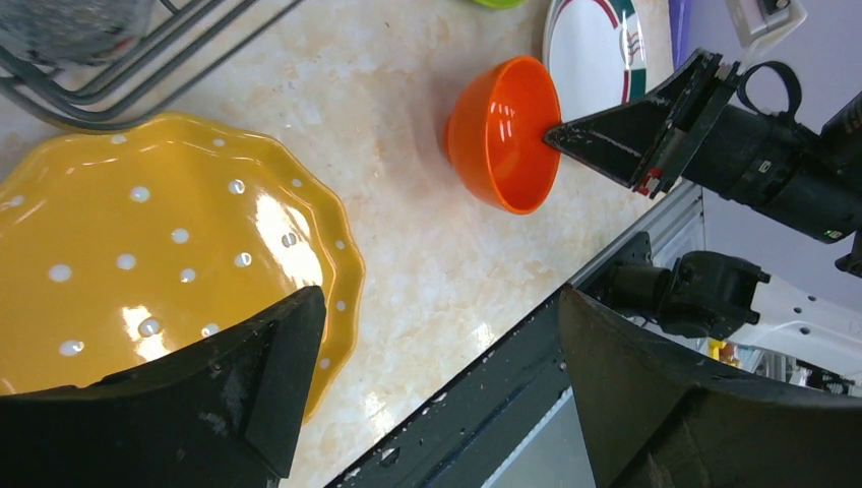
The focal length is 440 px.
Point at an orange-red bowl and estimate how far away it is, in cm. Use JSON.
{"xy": [504, 162], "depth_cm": 35.5}
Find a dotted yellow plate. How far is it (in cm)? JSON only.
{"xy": [172, 223], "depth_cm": 22.7}
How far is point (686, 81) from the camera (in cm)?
29.2
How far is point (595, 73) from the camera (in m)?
0.476
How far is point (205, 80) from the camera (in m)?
0.239
